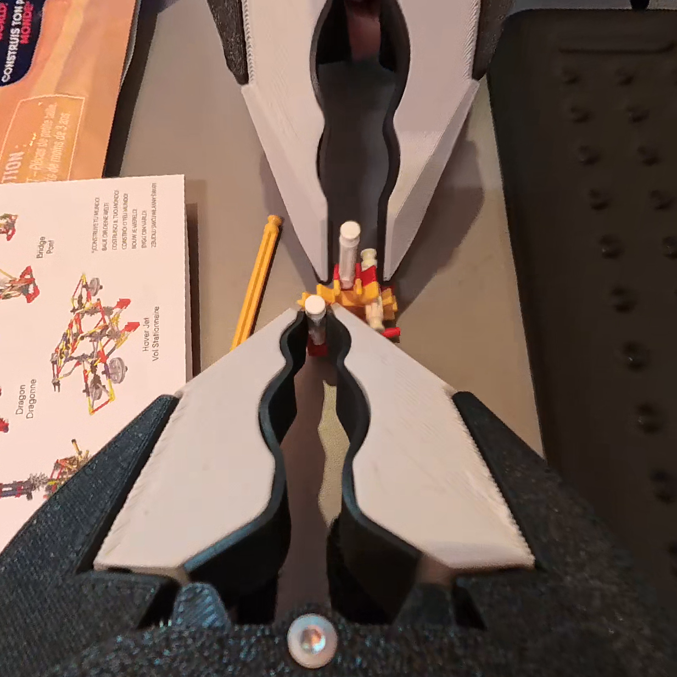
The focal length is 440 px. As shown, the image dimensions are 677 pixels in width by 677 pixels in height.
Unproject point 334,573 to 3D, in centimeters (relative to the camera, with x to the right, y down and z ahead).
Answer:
(-0.2, 8.2, 14.8)

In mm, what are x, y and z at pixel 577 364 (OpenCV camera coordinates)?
(85, 10, 161)

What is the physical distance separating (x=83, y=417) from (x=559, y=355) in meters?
0.173

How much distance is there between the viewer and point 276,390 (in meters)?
0.097

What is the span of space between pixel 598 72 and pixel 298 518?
228mm

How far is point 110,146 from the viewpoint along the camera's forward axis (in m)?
0.213

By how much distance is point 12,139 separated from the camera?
0.633ft

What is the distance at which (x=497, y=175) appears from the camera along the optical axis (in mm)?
209

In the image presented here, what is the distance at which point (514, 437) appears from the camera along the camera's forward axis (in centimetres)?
8.5

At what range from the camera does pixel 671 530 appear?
0.138 metres

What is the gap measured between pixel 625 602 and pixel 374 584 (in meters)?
0.035

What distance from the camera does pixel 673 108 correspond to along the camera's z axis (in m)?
0.199

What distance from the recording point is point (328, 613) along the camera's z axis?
141mm

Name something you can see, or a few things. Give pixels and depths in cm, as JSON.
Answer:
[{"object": "yellow rod", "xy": [258, 281], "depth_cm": 18.4}, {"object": "upright white rod", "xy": [314, 307], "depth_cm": 13.2}, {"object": "red connector", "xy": [314, 348], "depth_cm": 12.7}, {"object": "grey table", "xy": [189, 127], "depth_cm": 21.7}, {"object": "orange package", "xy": [52, 87], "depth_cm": 20.3}, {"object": "black dimpled mat", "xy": [650, 286], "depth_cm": 16.9}]

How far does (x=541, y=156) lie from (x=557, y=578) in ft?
0.583
